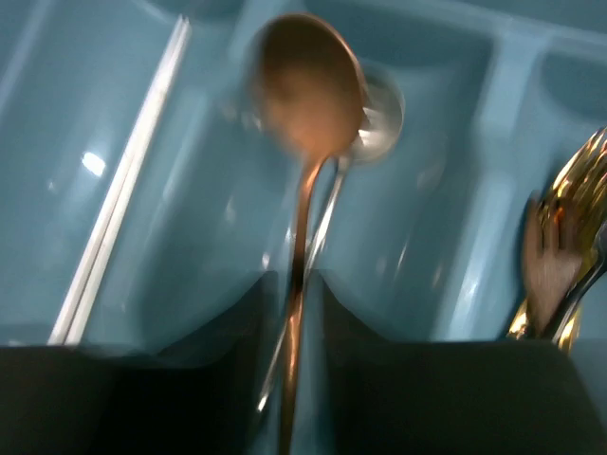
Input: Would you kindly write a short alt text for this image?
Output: Dark gripper fingers above a divided utensil tray.
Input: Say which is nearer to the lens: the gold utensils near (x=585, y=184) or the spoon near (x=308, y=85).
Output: It's the spoon.
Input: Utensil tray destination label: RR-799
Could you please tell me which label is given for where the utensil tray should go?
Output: RR-799
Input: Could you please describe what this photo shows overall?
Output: A blue-grey tray with several compartments holds a variety of utensils. Two thin white sticks lie on the left, a copper-coloured spoon and a silver one overlap in the middle, and gold and copper-toned forks sit on the right. Dark gripper fingers reach in from the bottom edge.
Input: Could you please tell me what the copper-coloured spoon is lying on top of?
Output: A silver spoon
